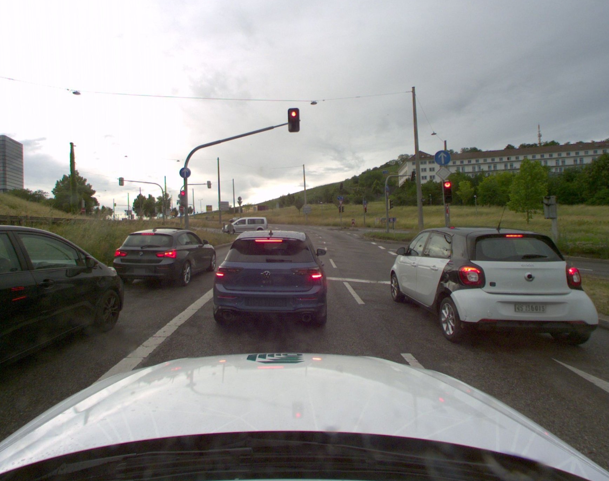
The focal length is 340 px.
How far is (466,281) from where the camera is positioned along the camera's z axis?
4.70m

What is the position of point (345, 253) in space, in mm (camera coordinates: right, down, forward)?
(2015, 642, 18074)

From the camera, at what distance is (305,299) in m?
4.80

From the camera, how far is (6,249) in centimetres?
314

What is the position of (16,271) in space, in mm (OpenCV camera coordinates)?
(-2937, 312, 3190)

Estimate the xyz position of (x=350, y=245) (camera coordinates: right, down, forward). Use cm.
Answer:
(295, 27, 2331)

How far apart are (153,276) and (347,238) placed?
2244 cm

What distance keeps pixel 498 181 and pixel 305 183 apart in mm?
39133

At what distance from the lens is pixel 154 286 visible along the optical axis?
7921 mm

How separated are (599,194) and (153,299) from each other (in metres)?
92.7

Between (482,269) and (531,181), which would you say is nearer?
(482,269)

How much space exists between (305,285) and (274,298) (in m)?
0.47

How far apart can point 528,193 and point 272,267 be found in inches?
1688

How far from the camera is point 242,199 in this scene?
47287mm

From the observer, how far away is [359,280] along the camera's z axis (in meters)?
9.78

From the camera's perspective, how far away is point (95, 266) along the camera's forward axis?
13.8 feet

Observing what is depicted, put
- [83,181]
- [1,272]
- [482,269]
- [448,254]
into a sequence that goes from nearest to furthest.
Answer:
[1,272]
[482,269]
[448,254]
[83,181]

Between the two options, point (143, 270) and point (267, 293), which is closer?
point (267, 293)

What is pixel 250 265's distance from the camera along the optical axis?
4.82 meters

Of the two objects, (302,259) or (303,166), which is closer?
(302,259)

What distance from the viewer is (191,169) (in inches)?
690

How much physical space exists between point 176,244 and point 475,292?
6522 mm

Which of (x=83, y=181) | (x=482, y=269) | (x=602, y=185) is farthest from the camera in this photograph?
(x=602, y=185)
